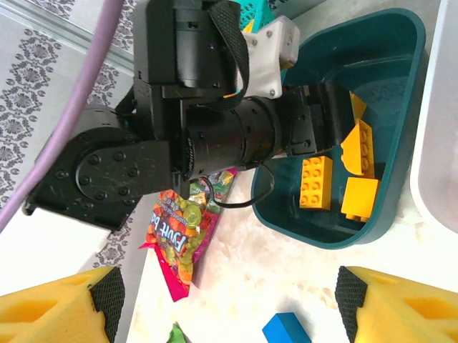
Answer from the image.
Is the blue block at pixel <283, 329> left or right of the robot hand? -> For the blue block at pixel <283, 329>, it's right.
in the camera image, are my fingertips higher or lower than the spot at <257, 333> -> In the camera image, the fingertips appear higher than the spot at <257, 333>.
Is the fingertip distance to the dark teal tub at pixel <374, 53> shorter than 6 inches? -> nope
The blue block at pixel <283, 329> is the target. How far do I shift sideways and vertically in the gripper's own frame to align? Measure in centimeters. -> In the gripper's frame, pointing the fingers straight at the blue block at pixel <283, 329> calls for a shift of 6.1 centimeters to the right and 21.8 centimeters down.
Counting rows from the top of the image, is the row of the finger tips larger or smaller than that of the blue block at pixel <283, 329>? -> The row number is smaller for the finger tips.
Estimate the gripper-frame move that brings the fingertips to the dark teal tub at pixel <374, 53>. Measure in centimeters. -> It's 17.5 centimeters to the right, 5.7 centimeters up and 29.3 centimeters forward.
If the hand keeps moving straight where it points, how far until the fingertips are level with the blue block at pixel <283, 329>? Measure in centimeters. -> Roughly 13.6 centimeters ahead of the tips.
